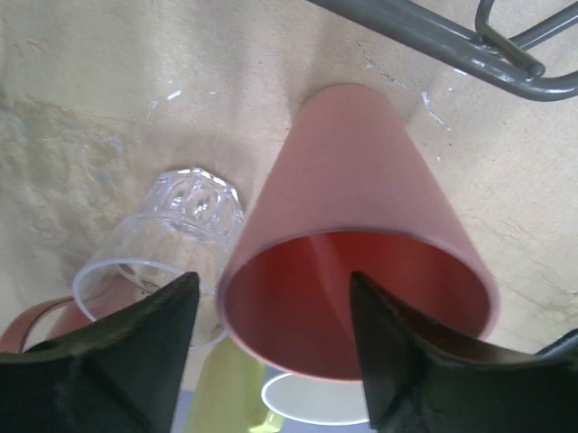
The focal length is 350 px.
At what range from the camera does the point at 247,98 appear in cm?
19.8

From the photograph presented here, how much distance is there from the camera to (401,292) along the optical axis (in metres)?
0.156

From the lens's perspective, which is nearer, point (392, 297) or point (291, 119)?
point (392, 297)

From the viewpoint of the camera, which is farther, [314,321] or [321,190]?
[314,321]

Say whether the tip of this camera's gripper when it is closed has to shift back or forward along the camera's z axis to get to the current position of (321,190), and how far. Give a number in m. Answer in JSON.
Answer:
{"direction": "back", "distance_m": 0.043}

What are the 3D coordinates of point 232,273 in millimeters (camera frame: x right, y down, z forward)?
(-18, 16, 106)

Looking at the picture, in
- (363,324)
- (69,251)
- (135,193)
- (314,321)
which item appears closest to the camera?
(363,324)

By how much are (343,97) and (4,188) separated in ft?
0.838

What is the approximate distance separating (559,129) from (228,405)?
307mm

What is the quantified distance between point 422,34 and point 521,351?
0.390 meters

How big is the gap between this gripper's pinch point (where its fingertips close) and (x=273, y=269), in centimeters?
1.1

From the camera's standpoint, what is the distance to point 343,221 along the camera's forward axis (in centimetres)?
9.0

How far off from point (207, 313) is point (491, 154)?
0.922 ft

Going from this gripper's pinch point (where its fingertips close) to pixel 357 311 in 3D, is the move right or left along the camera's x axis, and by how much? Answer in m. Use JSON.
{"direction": "right", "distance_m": 0.031}

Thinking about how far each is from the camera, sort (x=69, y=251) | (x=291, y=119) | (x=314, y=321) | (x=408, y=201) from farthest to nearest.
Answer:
(x=69, y=251)
(x=291, y=119)
(x=314, y=321)
(x=408, y=201)

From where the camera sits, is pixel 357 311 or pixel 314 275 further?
pixel 314 275

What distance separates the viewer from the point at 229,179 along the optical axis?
9.35 inches

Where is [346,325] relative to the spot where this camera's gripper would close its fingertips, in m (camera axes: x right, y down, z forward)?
(0.031, 0.022, 0.007)

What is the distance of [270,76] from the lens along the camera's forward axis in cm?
18.9

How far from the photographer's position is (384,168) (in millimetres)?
113

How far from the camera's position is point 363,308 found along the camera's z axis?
118mm

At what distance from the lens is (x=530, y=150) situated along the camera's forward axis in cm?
20.8

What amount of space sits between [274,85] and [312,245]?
0.090m

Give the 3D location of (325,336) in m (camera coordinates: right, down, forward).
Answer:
(0.014, 0.050, 0.150)

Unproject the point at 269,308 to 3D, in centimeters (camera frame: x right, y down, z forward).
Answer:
(-1.0, 3.6, 14.4)

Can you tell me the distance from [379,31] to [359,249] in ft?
0.382

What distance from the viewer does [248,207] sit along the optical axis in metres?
0.253
